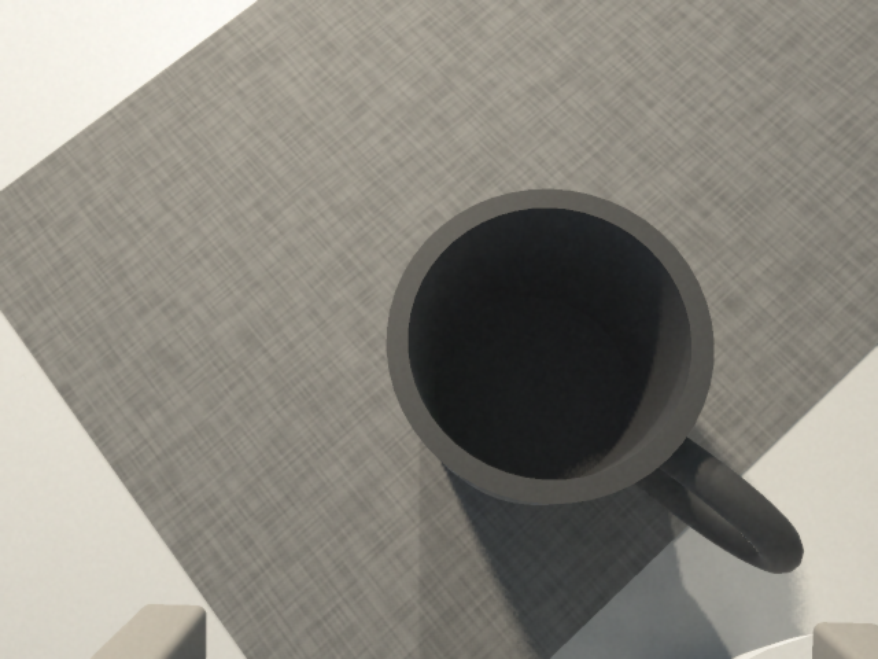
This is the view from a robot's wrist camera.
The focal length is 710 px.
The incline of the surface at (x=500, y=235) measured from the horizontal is 89 deg.
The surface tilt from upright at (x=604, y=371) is 90 deg.
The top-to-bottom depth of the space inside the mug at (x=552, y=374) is 6.3 centimeters.
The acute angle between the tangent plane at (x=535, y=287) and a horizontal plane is 88 deg.
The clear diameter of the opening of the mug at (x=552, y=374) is 6.4 centimeters.
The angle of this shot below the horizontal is 74 deg.
